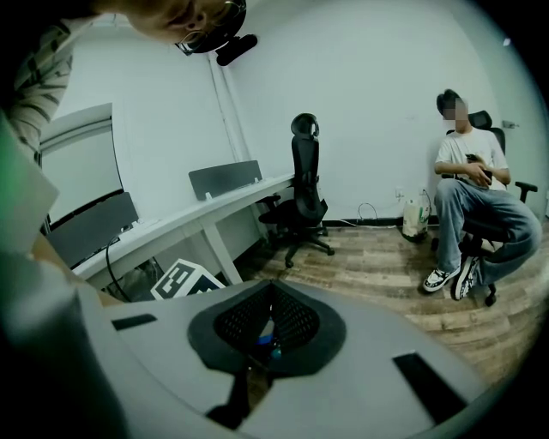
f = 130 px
Query: What's the camera's distance to the grey divider panel at (226, 178), in centimeters? A rough figure will do. Format: JSON
Result: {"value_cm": 111}
Query: What depth does the camera see the point at (317, 201) at, in centimeters? A rough figure will do. Format: JSON
Result: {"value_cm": 100}
Query: What depth would a depth sensor at the camera report for the point at (363, 129), in centimeters? A rough figure will do. Format: JSON
Result: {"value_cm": 93}
Query: The point at (317, 201) and the grey divider panel at (226, 178): distance, in centimeters? A rough figure will do. Format: JSON
Result: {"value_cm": 82}
Query: From where this photo was taken, how far away is the point at (347, 184), in centimeters? A rough figure will do. Format: JSON
Result: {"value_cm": 124}
